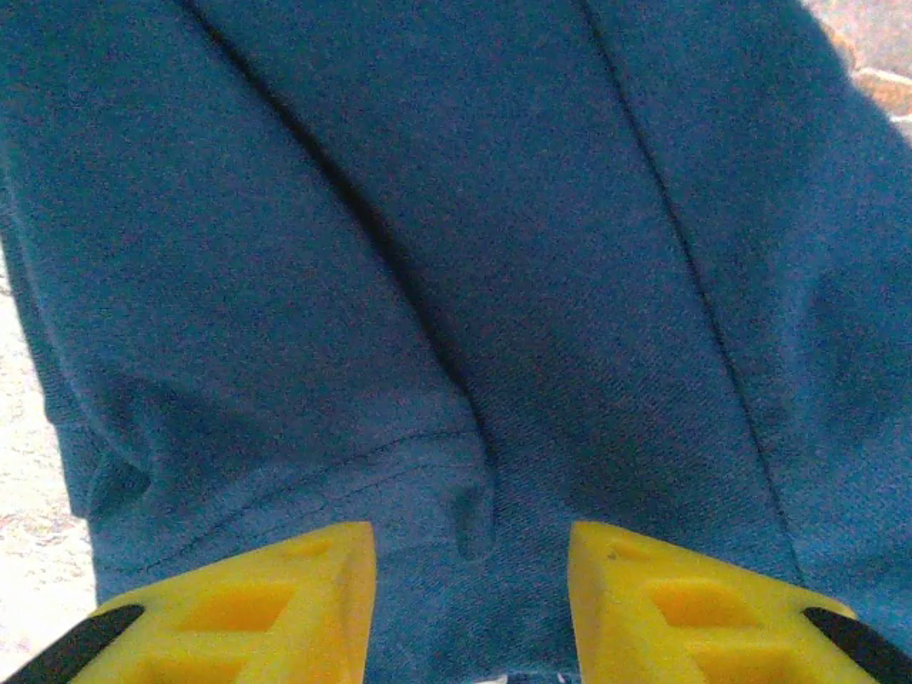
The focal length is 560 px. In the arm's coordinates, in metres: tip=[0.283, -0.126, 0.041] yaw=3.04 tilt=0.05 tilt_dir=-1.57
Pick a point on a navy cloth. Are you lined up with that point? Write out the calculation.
Navy cloth: pixel (426, 285)
Spot straight below the gripper: (471, 503)
Gap right in the picture ≈ -0.007 m
Gap up in the picture ≈ 0.042 m
Picture right, in the arm's axes = (cos(yaw), sin(yaw)) = (cos(3.04), sin(3.04)) = (-0.995, 0.101)
Picture up, in the arm's axes = (-sin(yaw), cos(yaw)) = (-0.101, -0.995)
Move = gap right · picture right + gap up · picture up = -0.007 · (-0.995, 0.101) + 0.042 · (-0.101, -0.995) = (0.003, -0.042) m
Goal = tip + move = (0.283, -0.126) + (0.003, -0.042) = (0.286, -0.168) m
Distance to move = √(0.003² + (-0.042)²) = 0.042 m
Lined up (within 0.02 m)? 0.042 ≥ 0.02, so no
